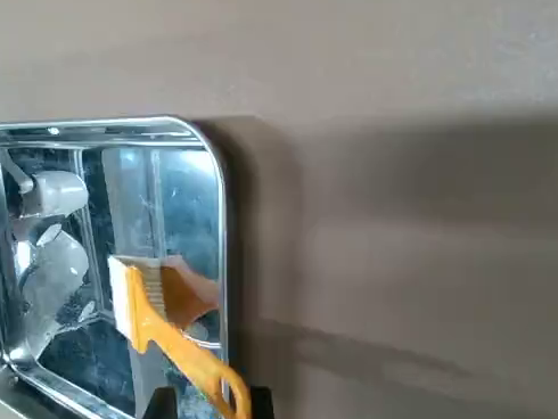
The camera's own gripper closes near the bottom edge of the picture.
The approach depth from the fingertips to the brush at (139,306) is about 3.9 cm.
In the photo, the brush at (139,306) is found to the left of the gripper.
